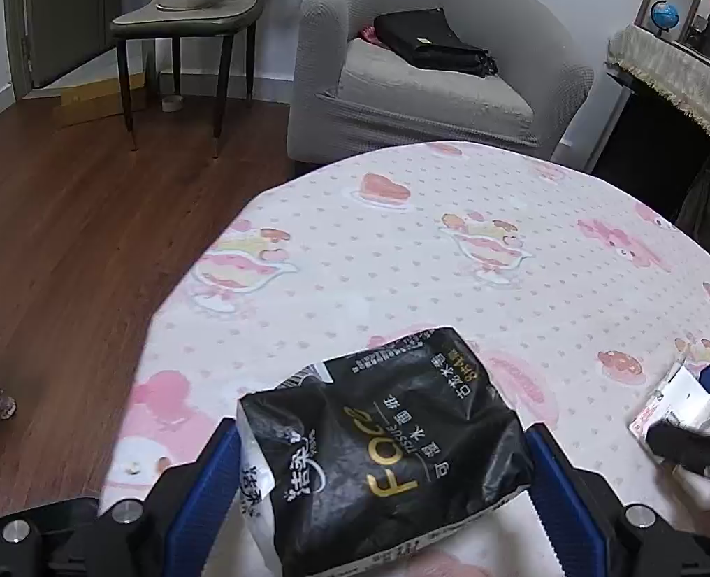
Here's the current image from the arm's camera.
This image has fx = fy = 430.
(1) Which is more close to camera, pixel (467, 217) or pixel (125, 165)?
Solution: pixel (467, 217)
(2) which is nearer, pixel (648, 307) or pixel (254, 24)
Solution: pixel (648, 307)
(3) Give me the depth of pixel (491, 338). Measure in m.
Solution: 0.188
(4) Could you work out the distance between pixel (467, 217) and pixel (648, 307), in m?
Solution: 0.132
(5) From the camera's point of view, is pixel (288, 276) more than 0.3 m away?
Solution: no
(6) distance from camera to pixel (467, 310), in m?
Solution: 0.198
